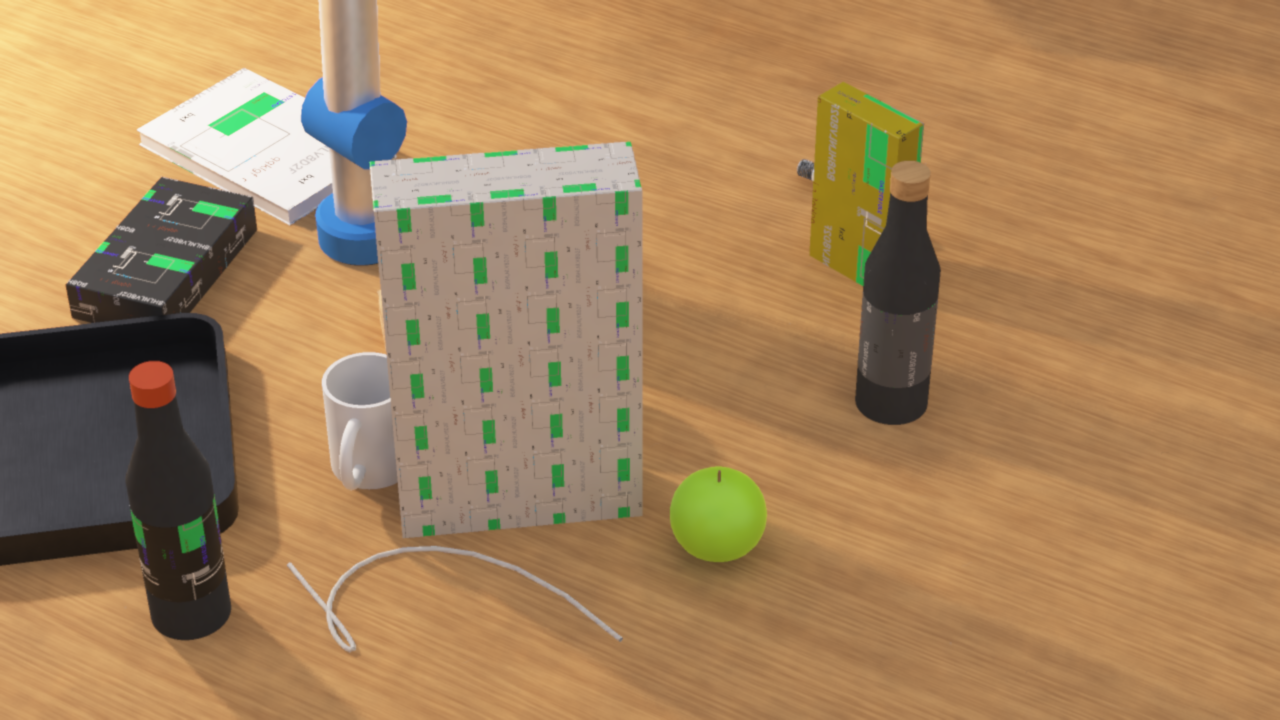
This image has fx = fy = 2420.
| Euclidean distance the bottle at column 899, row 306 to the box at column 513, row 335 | 0.33 m. |
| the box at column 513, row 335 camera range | 1.76 m. |
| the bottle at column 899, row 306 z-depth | 1.90 m. |
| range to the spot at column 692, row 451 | 1.95 m. |
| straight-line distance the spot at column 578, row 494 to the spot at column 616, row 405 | 0.09 m. |
